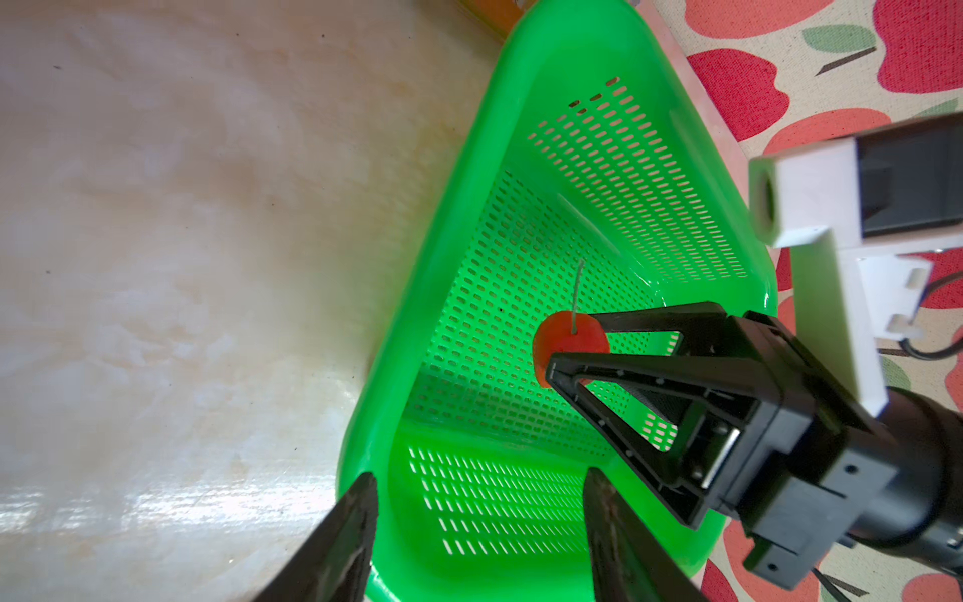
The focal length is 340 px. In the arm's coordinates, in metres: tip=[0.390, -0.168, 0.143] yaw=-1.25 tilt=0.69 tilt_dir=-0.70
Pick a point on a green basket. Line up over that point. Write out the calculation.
Green basket: at (590, 172)
Going straight down, the gripper lands at: (351, 363)
Gap right in the picture ≈ 0.158 m
Gap up in the picture ≈ 0.114 m
Picture right, in the arm's axes = (cos(yaw), sin(yaw)) = (cos(-1.25), sin(-1.25)) = (0.315, -0.949)
Picture up, in the arm's axes = (-sin(yaw), cos(yaw)) = (0.949, 0.315)
Move = gap right × picture right + gap up × picture up = 0.158 × (0.315, -0.949) + 0.114 × (0.949, 0.315) = (0.158, -0.114) m
Goal = tip + move = (0.390, -0.168) + (0.158, -0.114) = (0.548, -0.282) m
Length of the move = √(0.158² + (-0.114)²) = 0.195 m
Lined up before the move (within 0.02 m)? 0.195 ≥ 0.02, so no
